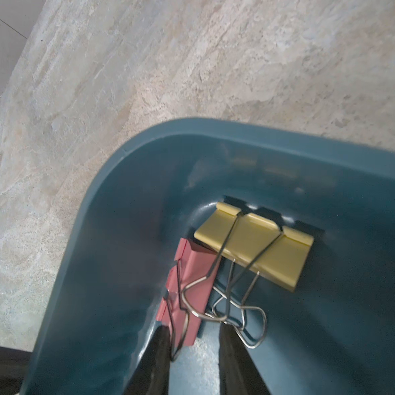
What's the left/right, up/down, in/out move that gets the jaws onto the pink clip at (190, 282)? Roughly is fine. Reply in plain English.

The pink clip at (190, 282) is 3 mm to the left, 2 mm up and 27 mm forward.

